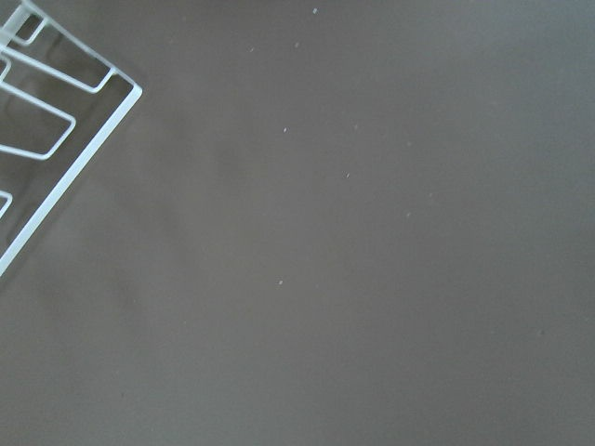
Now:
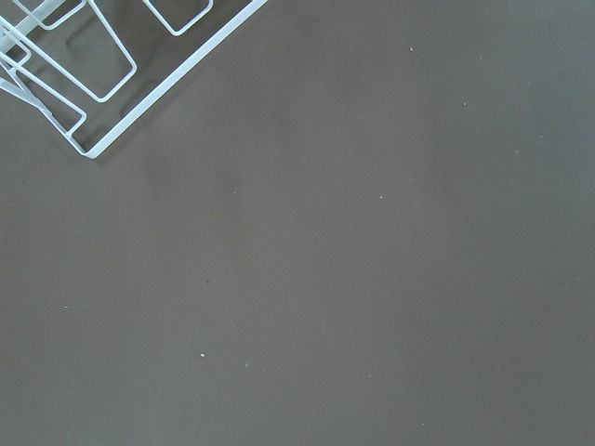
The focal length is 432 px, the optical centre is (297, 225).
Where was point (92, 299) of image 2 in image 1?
[11, 432]
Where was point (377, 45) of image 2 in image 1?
[251, 129]
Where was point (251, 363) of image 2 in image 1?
out of view
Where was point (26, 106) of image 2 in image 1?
out of view
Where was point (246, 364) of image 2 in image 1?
out of view
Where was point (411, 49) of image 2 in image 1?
[285, 128]
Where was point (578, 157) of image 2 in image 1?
[469, 210]
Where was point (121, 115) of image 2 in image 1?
[8, 242]
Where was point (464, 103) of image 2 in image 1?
[347, 174]
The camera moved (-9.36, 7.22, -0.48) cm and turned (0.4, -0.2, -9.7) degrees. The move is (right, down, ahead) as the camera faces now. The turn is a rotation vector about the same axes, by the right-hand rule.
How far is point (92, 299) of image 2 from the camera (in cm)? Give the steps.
Match in image 1: (11, 432)
Lens distortion: small
Corrected for the turn = (11, 432) rotated by (-0.4, 0.2, 9.7) degrees = (-19, 384)
Parallax in x = -19 − 92 = -111 px
Pixels from centre = -19 − 297 = -316 px
Depth = (focal length × move right − pixels from centre × move ahead) ÷ parallax = (432 × (-9.36) − (-316) × (-0.48)) ÷ (-111) = (-4043.52 − 151.68) ÷ (-111) = -4195.2 ÷ (-111) = 37.8 cm
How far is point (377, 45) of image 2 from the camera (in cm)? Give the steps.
Match in image 1: (251, 129)
Lens distortion: small
Corrected for the turn = (251, 129) rotated by (-0.4, 0.2, 9.7) degrees = (269, 126)
Parallax in x = 269 − 377 = -108 px
Pixels from centre = 269 − 297 = -28 px
Depth = (focal length × move right − pixels from centre × move ahead) ÷ parallax = (432 × (-9.36) − (-28) × (-0.48)) ÷ (-108) = (-4043.52 − 13.44) ÷ (-108) = -4056.96 ÷ (-108) = 37.6 cm
